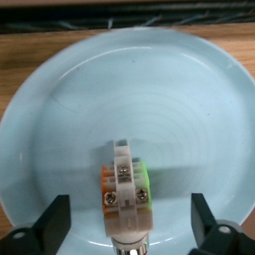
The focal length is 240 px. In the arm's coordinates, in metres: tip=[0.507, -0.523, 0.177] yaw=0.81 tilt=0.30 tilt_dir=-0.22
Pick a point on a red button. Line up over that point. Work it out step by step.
Red button: at (125, 191)
Going straight down, the gripper lands at: (131, 202)
Gap right in the image ≈ -0.004 m
Gap up in the image ≈ 0.021 m
Image right, in the arm's axes = (cos(yaw), sin(yaw)) = (cos(0.81), sin(0.81)) = (0.689, 0.724)
Image up, in the arm's axes = (-sin(yaw), cos(yaw)) = (-0.724, 0.689)
Move = gap right × image right + gap up × image up = -0.004 × (0.689, 0.724) + 0.021 × (-0.724, 0.689) = (-0.018, 0.012) m
New position = tip + move = (0.507, -0.523) + (-0.018, 0.012) = (0.489, -0.511) m
Distance to move = √((-0.018)² + 0.012²) = 0.022 m
Lined up before moving (within 0.02 m)? 0.022 ≥ 0.02, so no
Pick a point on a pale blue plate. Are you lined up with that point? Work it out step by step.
Pale blue plate: at (132, 96)
Going straight down, the gripper lands at: (131, 202)
Gap right in the image ≈ 0.007 m
Gap up in the image ≈ 0.067 m
Image right, in the arm's axes = (cos(yaw), sin(yaw)) = (cos(0.81), sin(0.81)) = (0.689, 0.724)
Image up, in the arm's axes = (-sin(yaw), cos(yaw)) = (-0.724, 0.689)
Move = gap right × image right + gap up × image up = 0.007 × (0.689, 0.724) + 0.067 × (-0.724, 0.689) = (-0.044, 0.051) m
New position = tip + move = (0.507, -0.523) + (-0.044, 0.051) = (0.463, -0.472) m
Distance to move = √((-0.044)² + 0.051²) = 0.067 m
Lined up (within 0.02 m)? 0.067 ≥ 0.02, so no
